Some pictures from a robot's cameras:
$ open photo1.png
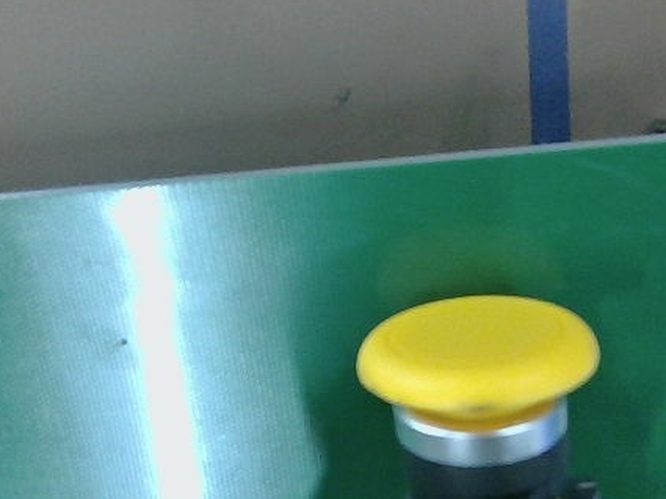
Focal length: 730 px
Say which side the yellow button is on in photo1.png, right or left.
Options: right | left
right
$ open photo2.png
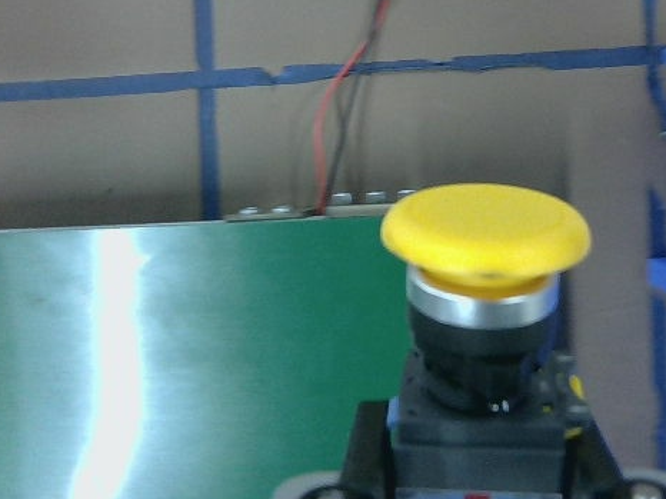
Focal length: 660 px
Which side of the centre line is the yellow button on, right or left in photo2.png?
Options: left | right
right
